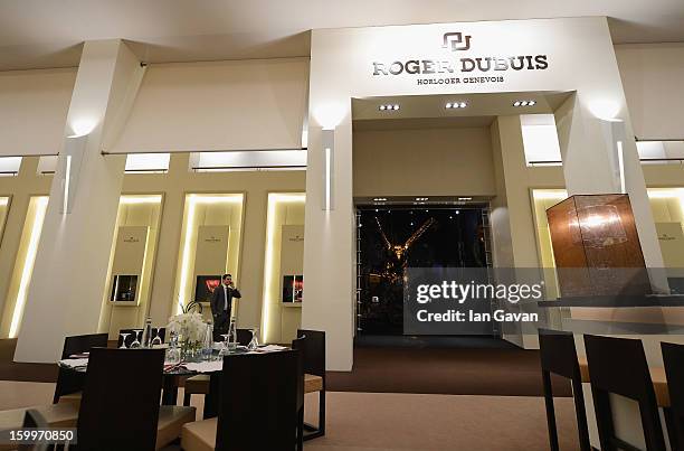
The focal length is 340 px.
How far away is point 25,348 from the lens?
15.8ft

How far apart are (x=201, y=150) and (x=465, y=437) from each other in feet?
17.6

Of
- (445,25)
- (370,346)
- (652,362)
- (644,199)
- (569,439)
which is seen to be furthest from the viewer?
(370,346)

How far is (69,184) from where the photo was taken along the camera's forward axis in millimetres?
5184

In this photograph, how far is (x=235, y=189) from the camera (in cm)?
823

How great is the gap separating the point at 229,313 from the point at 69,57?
18.1 feet

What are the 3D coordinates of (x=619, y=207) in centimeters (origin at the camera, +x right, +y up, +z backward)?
(320, 21, -394)

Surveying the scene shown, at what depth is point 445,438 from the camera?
269 cm

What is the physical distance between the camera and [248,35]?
5.78m

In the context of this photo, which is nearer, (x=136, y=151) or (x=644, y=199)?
(x=644, y=199)

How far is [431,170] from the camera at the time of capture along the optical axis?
816cm

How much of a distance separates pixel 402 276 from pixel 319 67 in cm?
504

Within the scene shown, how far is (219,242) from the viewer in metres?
7.99

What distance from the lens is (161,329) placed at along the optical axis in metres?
3.65

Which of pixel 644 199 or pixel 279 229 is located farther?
pixel 279 229

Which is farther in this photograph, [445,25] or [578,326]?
[445,25]

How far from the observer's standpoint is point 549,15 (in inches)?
210

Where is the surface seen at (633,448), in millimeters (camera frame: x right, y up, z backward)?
(1472, -1124, -1729)

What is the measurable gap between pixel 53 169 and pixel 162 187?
3.26 metres

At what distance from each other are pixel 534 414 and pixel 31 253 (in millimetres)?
10996

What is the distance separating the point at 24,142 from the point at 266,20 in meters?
4.81

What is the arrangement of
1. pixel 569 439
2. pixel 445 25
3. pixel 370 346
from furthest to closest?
pixel 370 346, pixel 445 25, pixel 569 439

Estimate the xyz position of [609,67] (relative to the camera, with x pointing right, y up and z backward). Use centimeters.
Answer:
(397, 234, -507)
